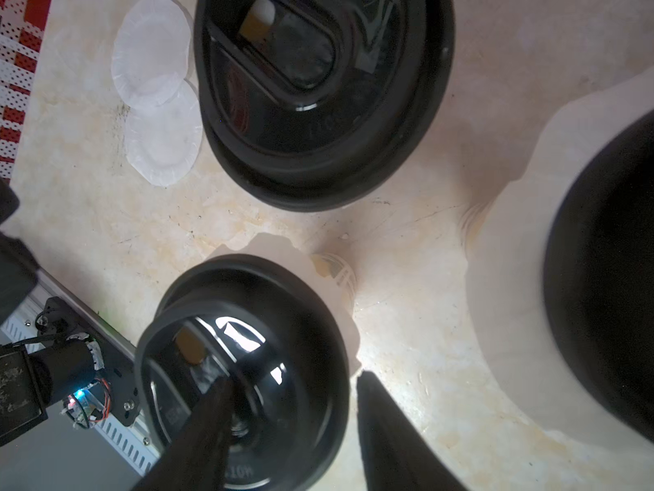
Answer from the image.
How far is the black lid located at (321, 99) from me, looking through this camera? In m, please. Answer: 0.084 m
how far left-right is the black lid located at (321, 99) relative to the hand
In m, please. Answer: Right: 0.008 m
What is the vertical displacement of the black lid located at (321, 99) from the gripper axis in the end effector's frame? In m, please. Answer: Up: 0.086 m
